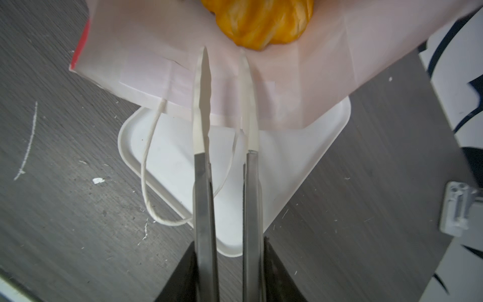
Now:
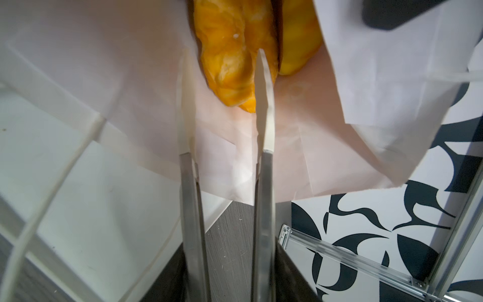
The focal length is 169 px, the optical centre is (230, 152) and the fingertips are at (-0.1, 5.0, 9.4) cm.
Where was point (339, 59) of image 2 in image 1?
out of view
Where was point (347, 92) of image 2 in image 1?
out of view
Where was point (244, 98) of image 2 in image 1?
[267, 32]
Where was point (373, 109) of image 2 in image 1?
out of view
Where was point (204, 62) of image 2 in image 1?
[220, 26]
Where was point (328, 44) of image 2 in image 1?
out of view
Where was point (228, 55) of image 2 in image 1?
[231, 6]
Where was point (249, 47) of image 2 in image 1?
out of view
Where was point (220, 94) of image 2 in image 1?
[244, 43]
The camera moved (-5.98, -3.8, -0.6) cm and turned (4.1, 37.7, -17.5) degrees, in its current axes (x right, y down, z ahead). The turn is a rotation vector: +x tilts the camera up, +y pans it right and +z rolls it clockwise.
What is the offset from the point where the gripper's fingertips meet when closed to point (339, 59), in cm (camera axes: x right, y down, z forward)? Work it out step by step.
Match in image 1: out of view, so can't triangulate
Depth ≈ 8.4 cm
Right of the camera ≈ 5.4 cm
Down from the camera ≈ -4.4 cm
From the fingertips = (right, down, depth) - fingertips = (5.4, -4.4, 8.4) - (-0.1, 5.0, 9.4) = (5.5, -9.4, -1.0) cm
Between the fingers? no
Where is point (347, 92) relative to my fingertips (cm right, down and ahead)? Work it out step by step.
Match in image 1: out of view, so can't triangulate
Depth ≈ 9.7 cm
Right of the camera ≈ 6.8 cm
Down from the camera ≈ -3.3 cm
From the fingertips = (right, down, depth) - fingertips = (6.8, -3.3, 9.7) - (-0.1, 5.0, 9.4) = (6.9, -8.3, 0.3) cm
Between the fingers? no
